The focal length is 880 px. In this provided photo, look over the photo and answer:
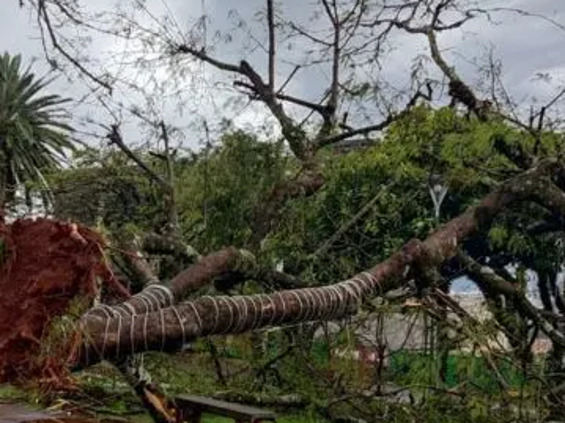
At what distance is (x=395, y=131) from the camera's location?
13.9 m

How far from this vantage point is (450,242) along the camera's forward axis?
35.6ft

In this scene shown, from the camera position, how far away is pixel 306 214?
1386 centimetres

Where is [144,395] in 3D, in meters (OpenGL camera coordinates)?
(-1.79, -2.38, -11.18)

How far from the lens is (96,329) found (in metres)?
6.44

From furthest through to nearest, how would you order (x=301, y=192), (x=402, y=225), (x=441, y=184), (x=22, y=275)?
1. (x=402, y=225)
2. (x=441, y=184)
3. (x=301, y=192)
4. (x=22, y=275)

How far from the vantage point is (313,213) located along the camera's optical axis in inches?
566

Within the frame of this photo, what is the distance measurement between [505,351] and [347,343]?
2.21m

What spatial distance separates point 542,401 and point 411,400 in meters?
1.84

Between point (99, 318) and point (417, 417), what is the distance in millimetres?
7234

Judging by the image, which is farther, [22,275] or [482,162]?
[482,162]

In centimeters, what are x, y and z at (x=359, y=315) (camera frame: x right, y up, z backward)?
(101, -137, -1166)

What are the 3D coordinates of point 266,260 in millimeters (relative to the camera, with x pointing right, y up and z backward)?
(-217, -669, -12036)

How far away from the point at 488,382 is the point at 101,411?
5.75m

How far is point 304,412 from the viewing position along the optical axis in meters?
12.7

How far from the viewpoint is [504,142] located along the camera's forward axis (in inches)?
458

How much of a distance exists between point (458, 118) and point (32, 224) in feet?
28.8

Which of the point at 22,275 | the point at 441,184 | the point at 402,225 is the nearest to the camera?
the point at 22,275

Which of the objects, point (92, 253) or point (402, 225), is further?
point (402, 225)

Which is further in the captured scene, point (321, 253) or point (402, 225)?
point (402, 225)

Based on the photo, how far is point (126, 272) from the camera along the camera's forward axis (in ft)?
35.7

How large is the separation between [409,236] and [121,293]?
39.4 feet

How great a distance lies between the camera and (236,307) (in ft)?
25.1
